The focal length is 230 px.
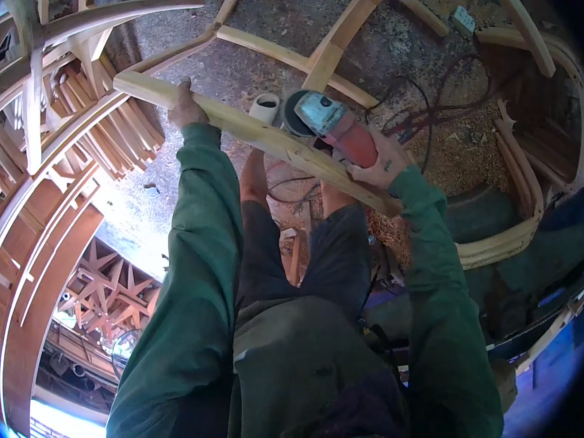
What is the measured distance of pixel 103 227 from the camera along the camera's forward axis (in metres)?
1.759

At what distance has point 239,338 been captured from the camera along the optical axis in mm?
396

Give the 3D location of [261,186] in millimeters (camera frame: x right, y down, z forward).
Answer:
(-96, -104, 714)

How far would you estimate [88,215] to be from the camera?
1595 millimetres

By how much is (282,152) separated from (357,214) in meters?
0.285

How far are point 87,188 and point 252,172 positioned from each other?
70.51 inches

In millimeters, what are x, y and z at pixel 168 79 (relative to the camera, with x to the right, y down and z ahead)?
(-527, -613, 732)

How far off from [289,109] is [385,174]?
0.205 meters

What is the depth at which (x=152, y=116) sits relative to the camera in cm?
82.5

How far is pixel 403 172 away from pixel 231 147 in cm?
86.4

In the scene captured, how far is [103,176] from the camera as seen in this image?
1.240 meters

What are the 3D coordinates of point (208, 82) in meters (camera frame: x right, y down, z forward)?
(-0.337, -0.567, 0.761)

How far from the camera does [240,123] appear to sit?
14.50 inches

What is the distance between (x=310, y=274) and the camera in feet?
1.871

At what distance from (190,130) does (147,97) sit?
134mm

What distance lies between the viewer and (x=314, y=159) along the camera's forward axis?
41.4cm

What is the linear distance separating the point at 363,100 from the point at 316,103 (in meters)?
0.518

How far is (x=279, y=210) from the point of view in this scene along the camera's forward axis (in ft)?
4.299
